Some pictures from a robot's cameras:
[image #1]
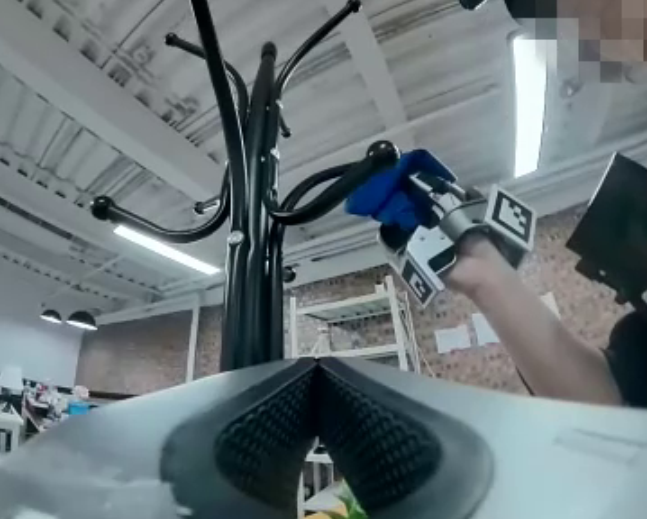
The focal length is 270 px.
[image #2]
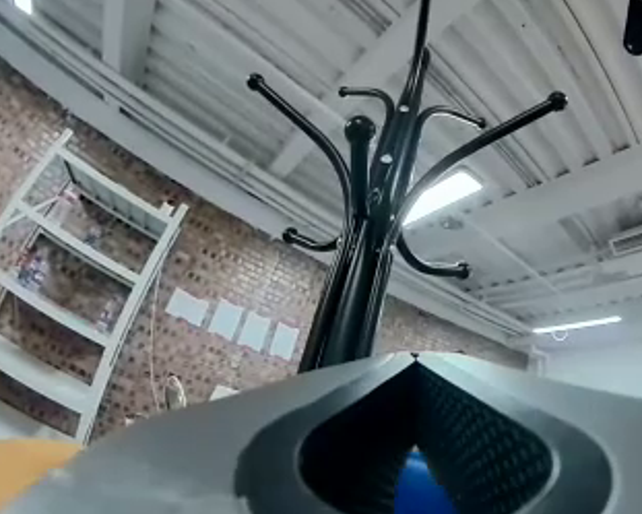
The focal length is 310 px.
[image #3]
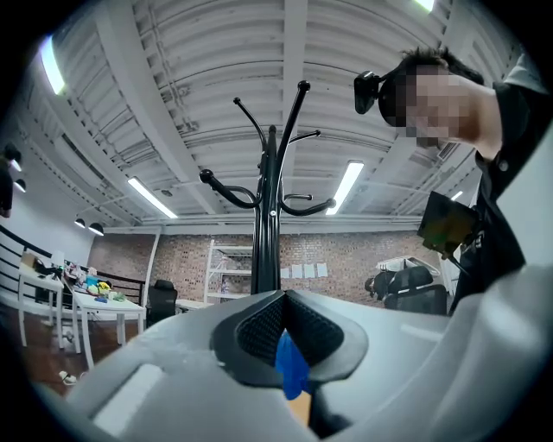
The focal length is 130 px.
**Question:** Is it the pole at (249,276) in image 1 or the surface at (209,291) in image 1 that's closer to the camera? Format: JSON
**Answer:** {"answer": "pole at (249,276) in image 1"}

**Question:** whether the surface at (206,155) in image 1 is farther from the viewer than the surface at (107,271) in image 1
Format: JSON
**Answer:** {"answer": false}

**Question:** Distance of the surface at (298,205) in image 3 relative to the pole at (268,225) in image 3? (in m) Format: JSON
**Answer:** {"answer_m": 2.94}

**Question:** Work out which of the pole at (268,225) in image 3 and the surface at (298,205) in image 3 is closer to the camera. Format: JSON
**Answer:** {"answer": "pole at (268,225) in image 3"}

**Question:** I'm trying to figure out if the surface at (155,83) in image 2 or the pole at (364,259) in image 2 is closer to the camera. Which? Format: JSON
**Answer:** {"answer": "pole at (364,259) in image 2"}

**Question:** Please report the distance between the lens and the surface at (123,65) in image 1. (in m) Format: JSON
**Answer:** {"answer_m": 1.27}

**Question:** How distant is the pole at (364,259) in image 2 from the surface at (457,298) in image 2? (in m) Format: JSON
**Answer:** {"answer_m": 3.78}

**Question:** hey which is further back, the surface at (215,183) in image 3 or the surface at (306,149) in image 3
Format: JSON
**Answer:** {"answer": "surface at (306,149) in image 3"}

